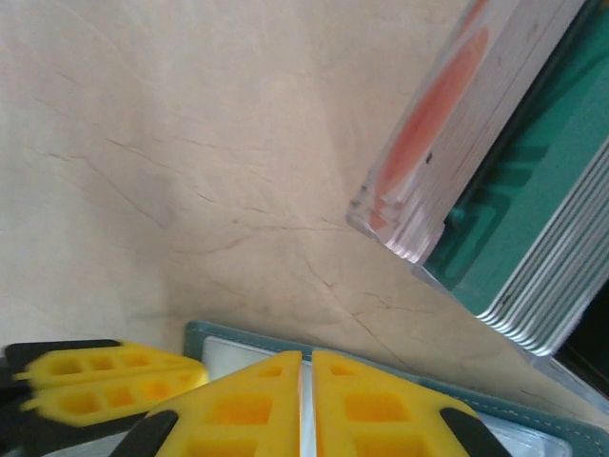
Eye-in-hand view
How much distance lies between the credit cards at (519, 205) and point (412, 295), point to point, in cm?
Around 7.6 centimetres.
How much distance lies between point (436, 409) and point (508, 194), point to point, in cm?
Around 4.6 centimetres.
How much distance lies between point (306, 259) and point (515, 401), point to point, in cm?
Around 9.1 centimetres.
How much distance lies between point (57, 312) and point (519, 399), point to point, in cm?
Around 21.8 centimetres.
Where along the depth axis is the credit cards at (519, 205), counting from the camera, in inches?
Its depth is about 2.9 inches.
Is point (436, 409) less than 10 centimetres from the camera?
Yes.
